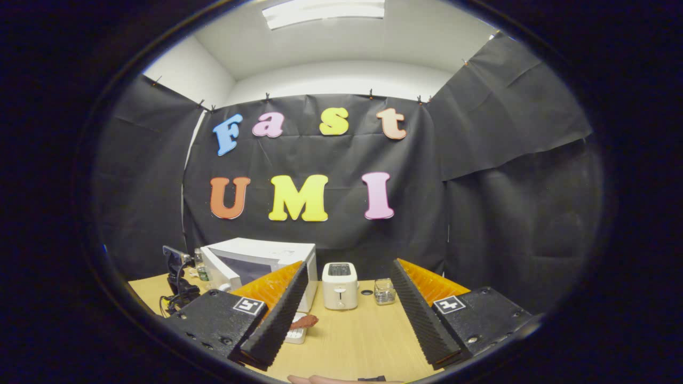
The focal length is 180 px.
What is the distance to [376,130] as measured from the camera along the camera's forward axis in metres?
1.063

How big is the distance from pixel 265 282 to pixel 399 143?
112.6 cm

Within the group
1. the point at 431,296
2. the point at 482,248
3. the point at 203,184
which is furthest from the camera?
the point at 203,184

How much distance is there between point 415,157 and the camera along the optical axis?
1.018m

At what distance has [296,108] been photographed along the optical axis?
3.580 feet

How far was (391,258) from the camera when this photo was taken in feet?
2.992

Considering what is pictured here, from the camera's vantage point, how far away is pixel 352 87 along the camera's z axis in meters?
1.178

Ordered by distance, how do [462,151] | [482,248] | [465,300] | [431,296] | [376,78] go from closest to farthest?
[465,300], [431,296], [482,248], [462,151], [376,78]

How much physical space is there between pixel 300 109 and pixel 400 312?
4.818 ft

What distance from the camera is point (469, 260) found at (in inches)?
25.69

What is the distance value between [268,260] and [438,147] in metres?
1.197

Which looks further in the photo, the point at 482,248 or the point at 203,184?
the point at 203,184

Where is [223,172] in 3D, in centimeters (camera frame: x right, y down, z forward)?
(-81.9, -18.3, 94.5)

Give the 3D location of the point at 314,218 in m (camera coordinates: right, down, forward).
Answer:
(-0.169, 0.148, 0.962)

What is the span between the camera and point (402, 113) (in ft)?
3.567

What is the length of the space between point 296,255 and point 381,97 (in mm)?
1339

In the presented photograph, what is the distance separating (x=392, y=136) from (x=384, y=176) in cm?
33.5

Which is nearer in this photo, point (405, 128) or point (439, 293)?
point (439, 293)

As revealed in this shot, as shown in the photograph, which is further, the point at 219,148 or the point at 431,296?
the point at 219,148

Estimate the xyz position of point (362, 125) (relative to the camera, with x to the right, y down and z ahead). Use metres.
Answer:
(0.123, -0.548, 1.078)

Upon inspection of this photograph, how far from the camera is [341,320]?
0.438 metres

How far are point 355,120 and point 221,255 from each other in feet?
3.849

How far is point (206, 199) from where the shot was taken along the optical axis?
88.4 centimetres
